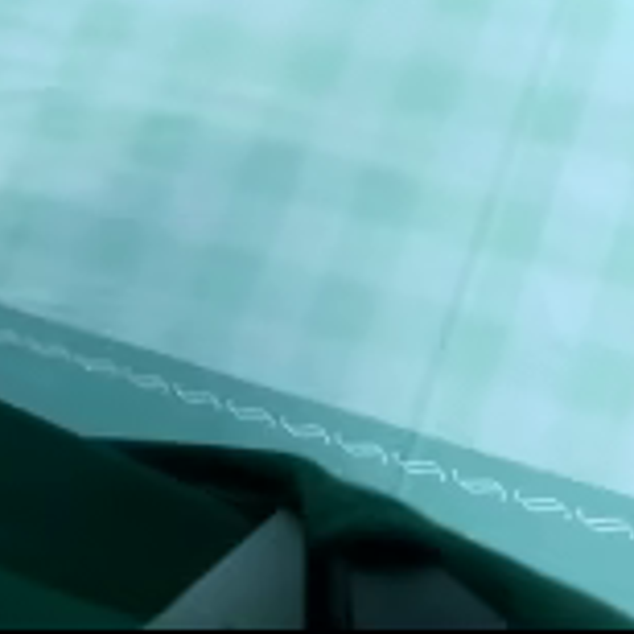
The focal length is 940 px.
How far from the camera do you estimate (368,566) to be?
0.499 feet

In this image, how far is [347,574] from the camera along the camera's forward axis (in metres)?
0.153

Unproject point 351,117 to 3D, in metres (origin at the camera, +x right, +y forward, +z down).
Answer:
(0.017, 0.469, -0.099)

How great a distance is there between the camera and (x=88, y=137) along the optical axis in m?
0.463

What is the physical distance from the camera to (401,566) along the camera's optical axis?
151mm

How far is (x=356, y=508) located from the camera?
184 millimetres

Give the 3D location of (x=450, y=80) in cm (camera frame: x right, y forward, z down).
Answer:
(6.7, 47.6, -11.9)

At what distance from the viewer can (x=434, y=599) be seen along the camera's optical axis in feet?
0.456

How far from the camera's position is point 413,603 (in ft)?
0.449

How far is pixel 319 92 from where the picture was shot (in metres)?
0.472

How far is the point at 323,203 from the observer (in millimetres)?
457

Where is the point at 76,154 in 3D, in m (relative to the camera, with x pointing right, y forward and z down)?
(-0.117, 0.461, -0.079)
